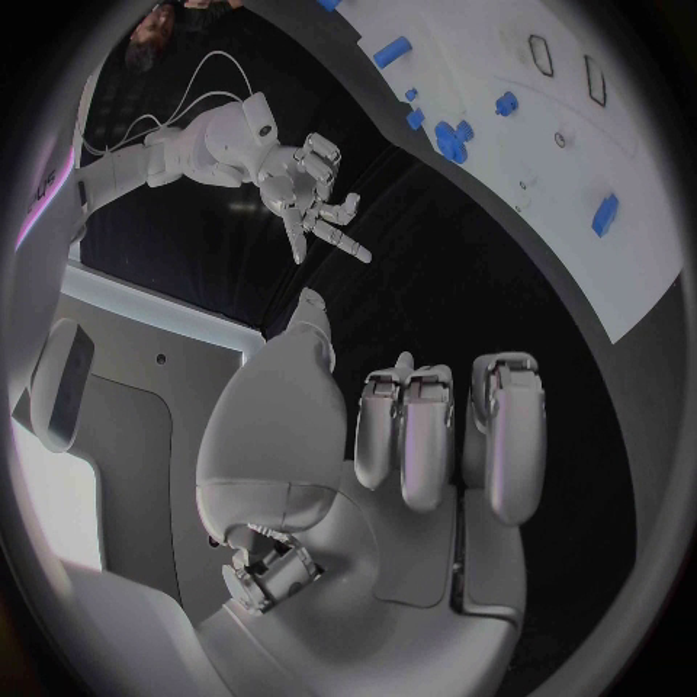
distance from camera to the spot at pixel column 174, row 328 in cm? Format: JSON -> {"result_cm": 107.6}
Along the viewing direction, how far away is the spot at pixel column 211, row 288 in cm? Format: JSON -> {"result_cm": 118.8}
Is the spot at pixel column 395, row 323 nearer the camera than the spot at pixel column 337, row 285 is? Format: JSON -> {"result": true}
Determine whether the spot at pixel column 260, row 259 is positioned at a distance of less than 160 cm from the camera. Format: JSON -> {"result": true}
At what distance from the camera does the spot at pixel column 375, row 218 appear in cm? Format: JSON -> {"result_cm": 85.8}
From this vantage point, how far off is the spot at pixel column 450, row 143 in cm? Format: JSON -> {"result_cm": 19.9}
